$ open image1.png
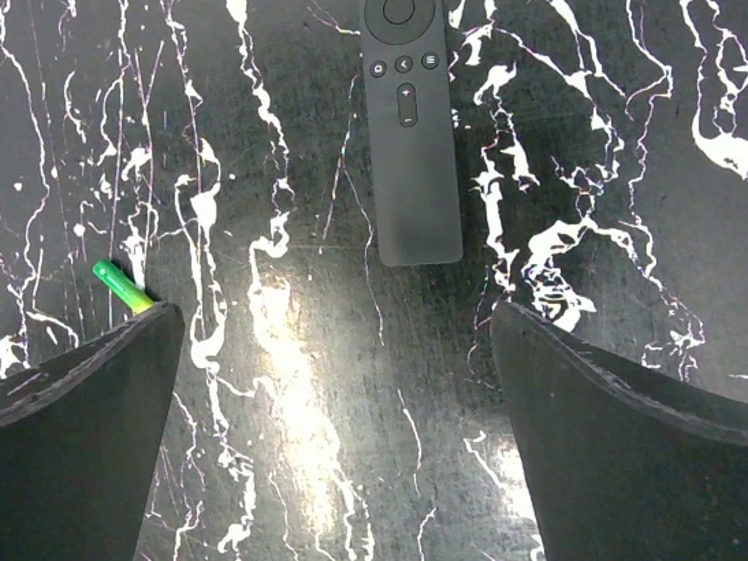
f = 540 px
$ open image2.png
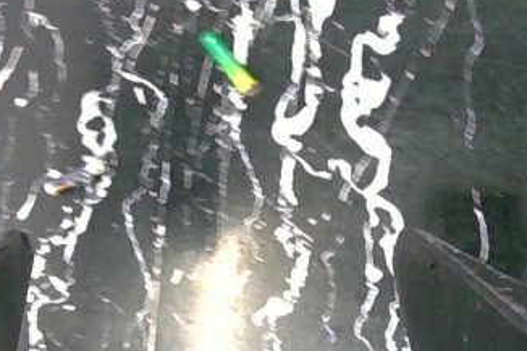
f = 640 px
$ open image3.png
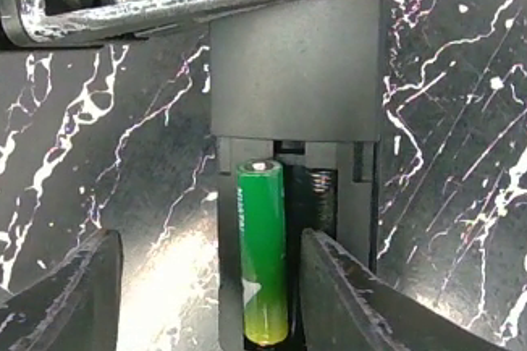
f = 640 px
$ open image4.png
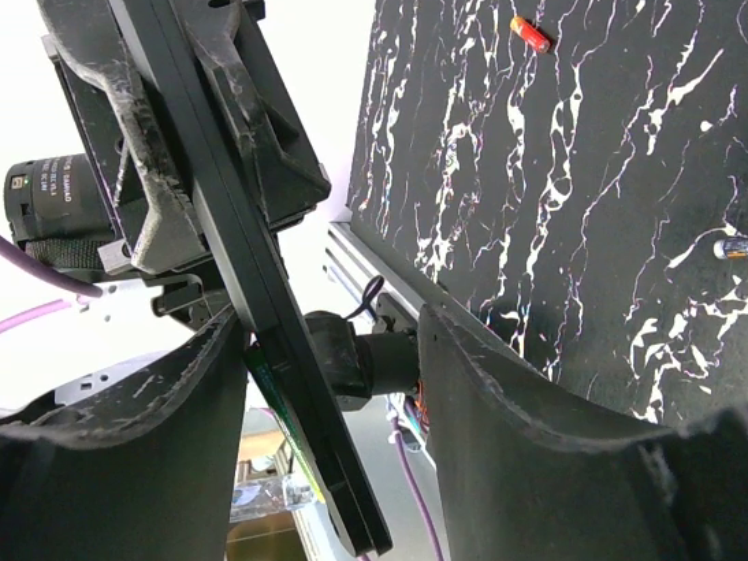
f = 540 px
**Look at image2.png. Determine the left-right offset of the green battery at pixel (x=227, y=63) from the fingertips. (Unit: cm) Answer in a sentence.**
That's 0.6 cm right.

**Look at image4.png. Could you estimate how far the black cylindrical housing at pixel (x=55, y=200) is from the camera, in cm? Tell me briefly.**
Around 23.9 cm.

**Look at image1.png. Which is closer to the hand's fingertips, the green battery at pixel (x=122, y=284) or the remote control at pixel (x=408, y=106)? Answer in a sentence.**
The remote control is nearest.

